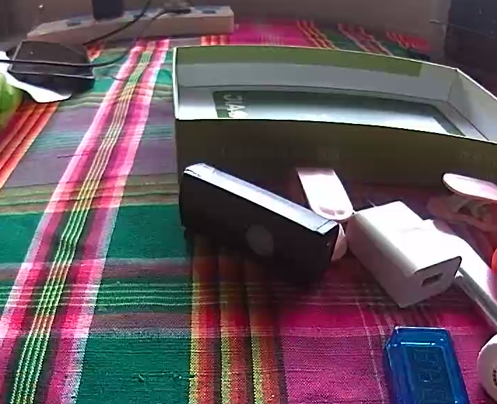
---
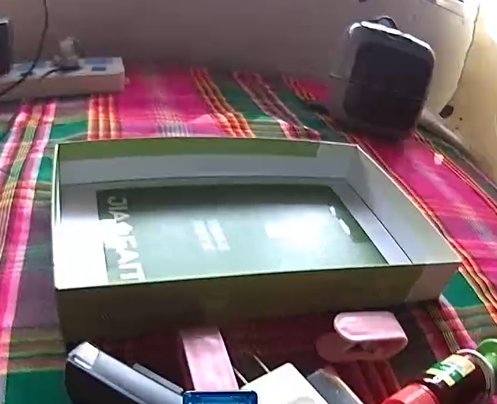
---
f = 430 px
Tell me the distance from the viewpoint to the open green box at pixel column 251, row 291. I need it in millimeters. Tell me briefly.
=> Maybe 204 mm.
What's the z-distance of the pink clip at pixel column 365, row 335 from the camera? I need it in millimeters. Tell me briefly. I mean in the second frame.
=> It's 198 mm away.
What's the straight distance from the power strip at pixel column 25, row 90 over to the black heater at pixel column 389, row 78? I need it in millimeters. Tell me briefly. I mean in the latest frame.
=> Best guess: 406 mm.
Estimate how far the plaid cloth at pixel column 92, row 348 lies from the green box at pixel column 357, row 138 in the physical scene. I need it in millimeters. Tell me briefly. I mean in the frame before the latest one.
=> My estimate is 155 mm.
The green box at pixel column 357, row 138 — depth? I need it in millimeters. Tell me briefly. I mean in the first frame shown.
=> It's 210 mm away.
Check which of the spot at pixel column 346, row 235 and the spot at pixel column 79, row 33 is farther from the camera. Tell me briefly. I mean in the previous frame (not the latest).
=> That would be the spot at pixel column 79, row 33.
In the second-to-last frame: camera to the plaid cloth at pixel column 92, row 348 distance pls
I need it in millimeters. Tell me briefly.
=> Roughly 134 mm.
